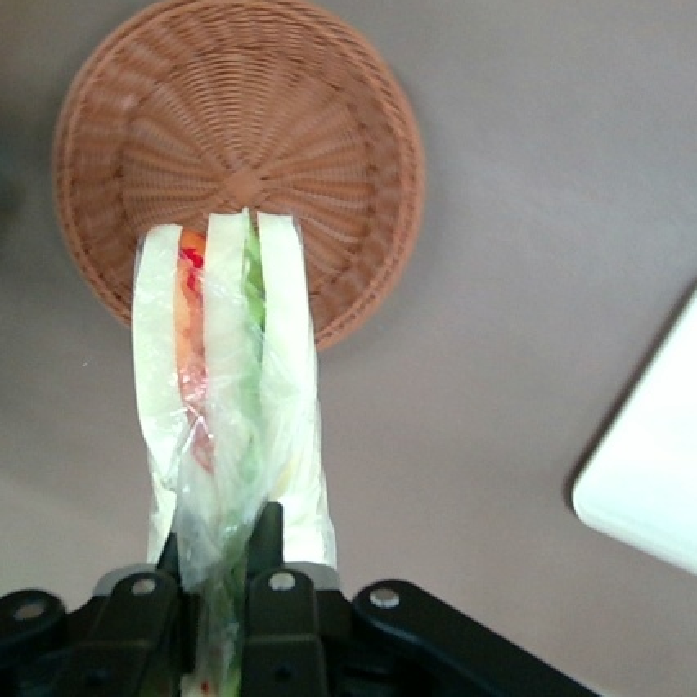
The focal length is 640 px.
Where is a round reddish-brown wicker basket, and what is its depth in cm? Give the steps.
Location: (233, 98)
Edges: (56, 138), (423, 184)
Apparent size = sqrt((423 - 56)^2 + (184 - 138)^2) = 370 px
True size: about 28.9 cm
Depth = focal length * true size / apparent size = 640 * 28.9 / 370 = 50.0 cm
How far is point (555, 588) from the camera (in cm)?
62.9
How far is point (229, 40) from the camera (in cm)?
49.8
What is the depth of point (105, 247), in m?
0.54
